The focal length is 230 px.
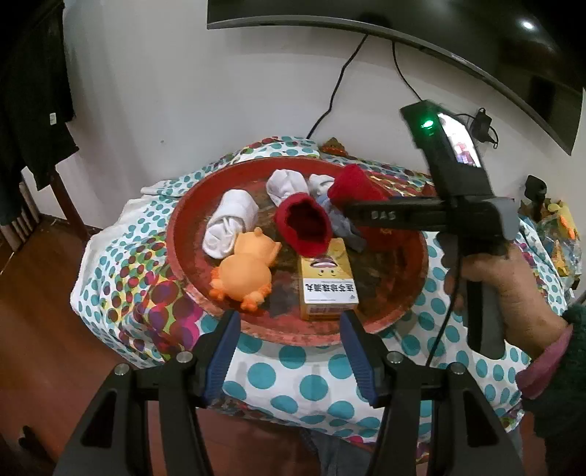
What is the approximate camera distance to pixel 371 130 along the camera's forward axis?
444mm

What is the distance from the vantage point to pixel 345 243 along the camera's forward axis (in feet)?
0.923

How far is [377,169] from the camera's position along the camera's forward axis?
0.460 metres

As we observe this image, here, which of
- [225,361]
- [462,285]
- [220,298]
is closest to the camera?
[225,361]

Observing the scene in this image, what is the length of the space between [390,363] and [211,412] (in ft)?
2.720

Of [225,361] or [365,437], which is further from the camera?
[365,437]

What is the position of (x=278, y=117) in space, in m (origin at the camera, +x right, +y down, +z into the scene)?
(-0.027, -0.323, 0.469)

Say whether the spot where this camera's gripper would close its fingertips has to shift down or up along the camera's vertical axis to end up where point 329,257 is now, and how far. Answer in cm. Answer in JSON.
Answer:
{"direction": "up", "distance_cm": 3.0}

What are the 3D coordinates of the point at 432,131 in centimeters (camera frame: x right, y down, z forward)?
(9.9, -8.3, 11.6)

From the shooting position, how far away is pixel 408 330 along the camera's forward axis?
20.7cm

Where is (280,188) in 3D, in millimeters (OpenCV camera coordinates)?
(-12, -91, 307)

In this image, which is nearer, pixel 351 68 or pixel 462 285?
pixel 462 285

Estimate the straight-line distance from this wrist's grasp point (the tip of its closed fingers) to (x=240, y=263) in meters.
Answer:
0.083

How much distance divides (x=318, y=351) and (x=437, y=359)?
0.134 meters

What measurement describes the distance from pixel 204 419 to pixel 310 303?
75.9cm

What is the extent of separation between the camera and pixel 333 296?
197 mm

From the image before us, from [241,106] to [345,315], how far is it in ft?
1.785

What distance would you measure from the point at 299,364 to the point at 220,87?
1.930 feet

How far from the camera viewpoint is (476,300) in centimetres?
12.9

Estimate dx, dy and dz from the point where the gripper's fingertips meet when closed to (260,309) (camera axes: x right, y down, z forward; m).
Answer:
(-0.028, 0.022, 0.085)

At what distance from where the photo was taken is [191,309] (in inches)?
8.20

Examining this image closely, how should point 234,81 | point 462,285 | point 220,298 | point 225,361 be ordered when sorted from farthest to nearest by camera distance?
1. point 234,81
2. point 220,298
3. point 462,285
4. point 225,361

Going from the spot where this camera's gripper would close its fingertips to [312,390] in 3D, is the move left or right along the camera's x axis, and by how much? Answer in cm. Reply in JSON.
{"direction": "right", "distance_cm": 2.0}

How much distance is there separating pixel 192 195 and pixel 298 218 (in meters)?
0.160

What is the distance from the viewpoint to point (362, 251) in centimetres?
28.0

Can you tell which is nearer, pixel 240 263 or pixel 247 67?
pixel 240 263

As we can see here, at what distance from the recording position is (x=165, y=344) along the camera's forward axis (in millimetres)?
216
